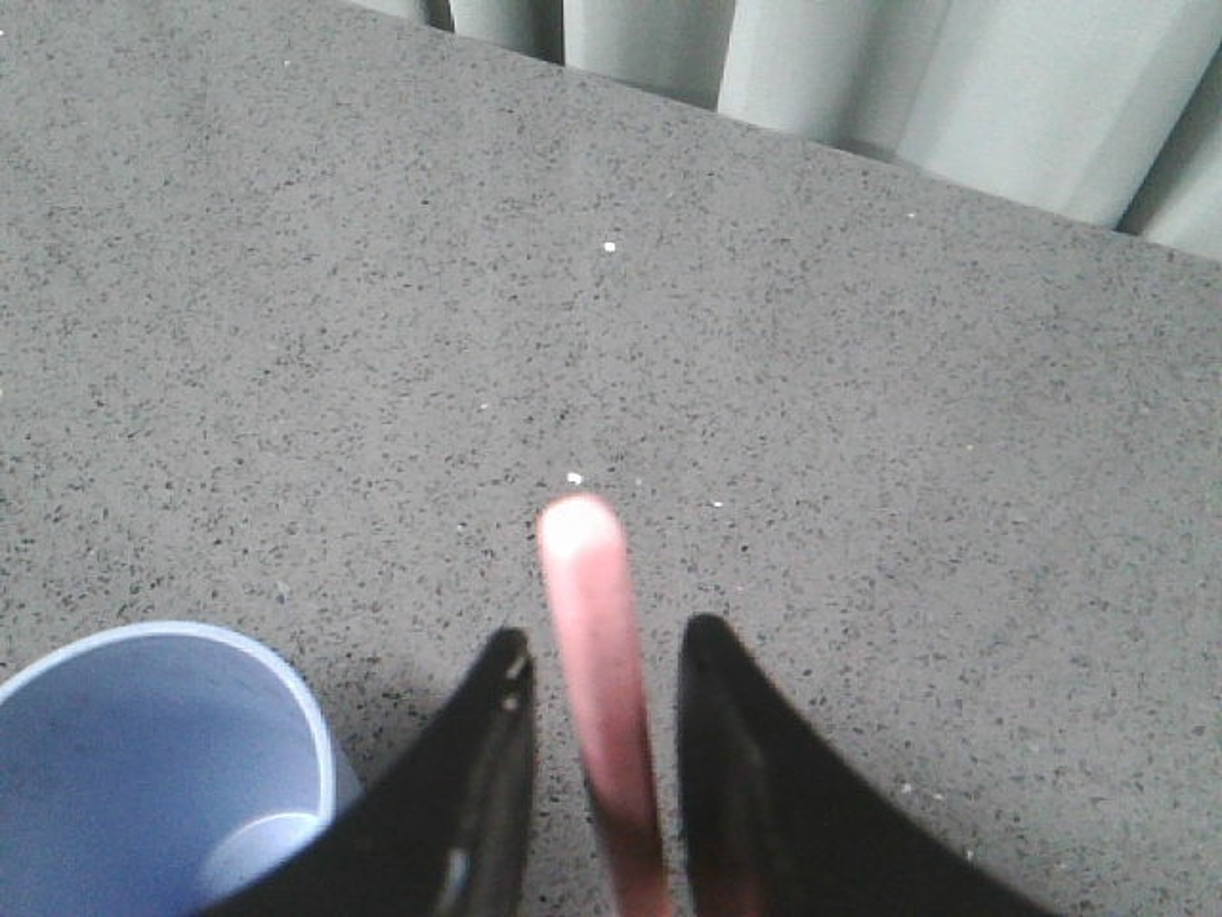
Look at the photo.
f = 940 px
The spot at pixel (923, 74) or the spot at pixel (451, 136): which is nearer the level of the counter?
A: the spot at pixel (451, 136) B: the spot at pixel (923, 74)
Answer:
A
